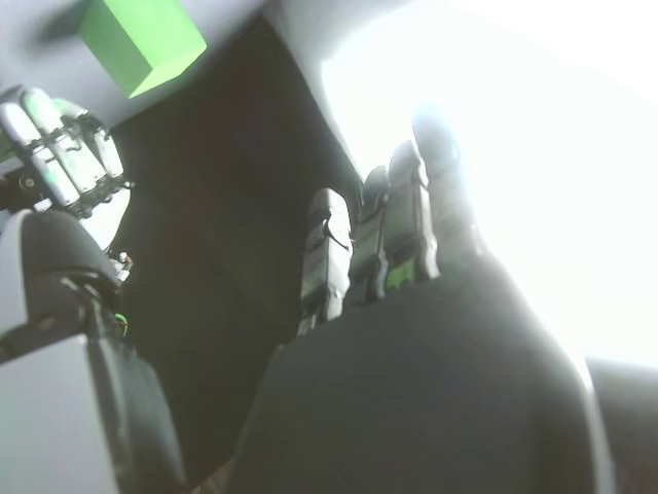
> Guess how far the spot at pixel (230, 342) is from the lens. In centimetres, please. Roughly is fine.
About 94 centimetres.
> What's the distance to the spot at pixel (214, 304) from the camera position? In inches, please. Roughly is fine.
About 36 inches.
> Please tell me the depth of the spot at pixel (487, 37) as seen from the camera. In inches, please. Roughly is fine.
About 16 inches.
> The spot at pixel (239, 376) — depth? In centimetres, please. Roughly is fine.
About 96 centimetres.
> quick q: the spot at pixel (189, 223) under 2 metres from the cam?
Yep.
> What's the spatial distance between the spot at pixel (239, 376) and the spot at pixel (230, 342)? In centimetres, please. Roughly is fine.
About 11 centimetres.
